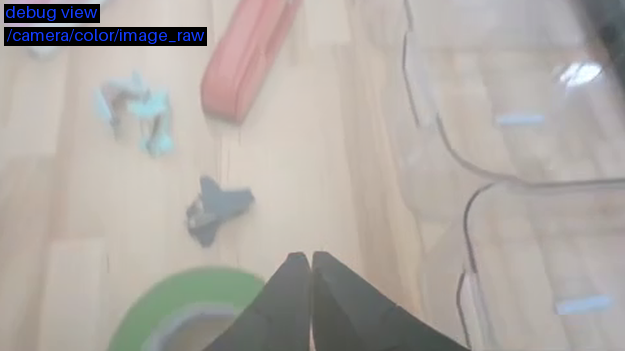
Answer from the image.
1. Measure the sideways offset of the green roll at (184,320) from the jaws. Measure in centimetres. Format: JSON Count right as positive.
{"right_cm": -6.6}
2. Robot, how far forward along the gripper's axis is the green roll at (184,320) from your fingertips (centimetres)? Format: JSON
{"answer_cm": 12.7}
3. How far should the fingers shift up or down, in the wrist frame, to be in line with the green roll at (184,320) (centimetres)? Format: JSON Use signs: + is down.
{"down_cm": 11.0}
